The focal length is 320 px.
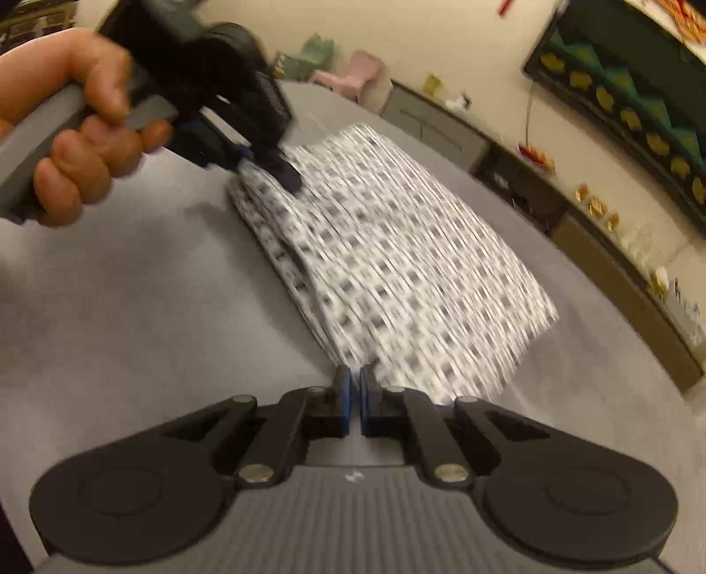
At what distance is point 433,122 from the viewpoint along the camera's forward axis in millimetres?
1522

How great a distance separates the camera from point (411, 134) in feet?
5.326

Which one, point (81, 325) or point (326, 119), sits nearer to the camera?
point (81, 325)

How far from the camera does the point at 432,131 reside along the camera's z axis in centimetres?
154.8

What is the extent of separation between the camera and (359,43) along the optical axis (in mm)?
1851

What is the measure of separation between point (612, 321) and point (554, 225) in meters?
1.207

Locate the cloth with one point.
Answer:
(397,274)

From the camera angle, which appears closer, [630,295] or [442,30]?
[630,295]

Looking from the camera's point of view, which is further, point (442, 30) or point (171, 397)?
point (442, 30)

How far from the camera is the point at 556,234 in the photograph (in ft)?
4.466

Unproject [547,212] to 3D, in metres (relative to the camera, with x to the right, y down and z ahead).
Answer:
(1.062, -0.495, 1.529)

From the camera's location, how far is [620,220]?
1361mm

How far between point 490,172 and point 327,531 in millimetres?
1881

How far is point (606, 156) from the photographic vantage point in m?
1.270

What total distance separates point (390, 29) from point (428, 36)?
1.001ft

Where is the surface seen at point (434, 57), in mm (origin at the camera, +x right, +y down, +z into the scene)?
(520, -1558, 1620)

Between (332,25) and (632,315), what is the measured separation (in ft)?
9.116

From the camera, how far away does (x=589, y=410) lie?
260 mm
